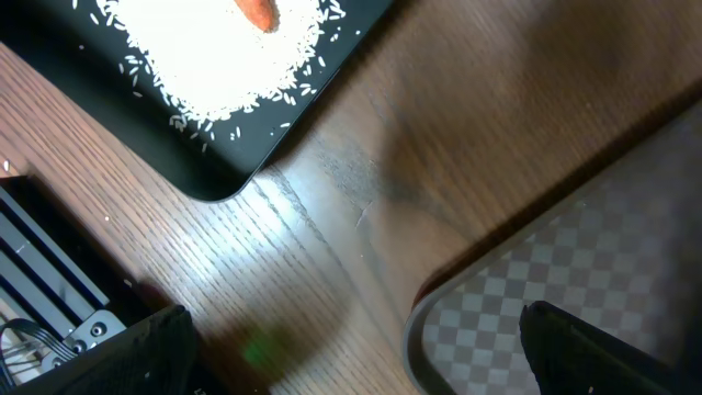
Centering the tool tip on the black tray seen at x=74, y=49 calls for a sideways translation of 173 mm left.
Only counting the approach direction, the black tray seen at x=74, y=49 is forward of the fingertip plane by 166 mm.
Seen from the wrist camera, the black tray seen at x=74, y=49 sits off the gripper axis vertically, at 59 mm up.
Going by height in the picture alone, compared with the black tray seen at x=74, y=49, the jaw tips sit lower.
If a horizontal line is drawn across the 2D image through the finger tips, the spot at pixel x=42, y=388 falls below it.
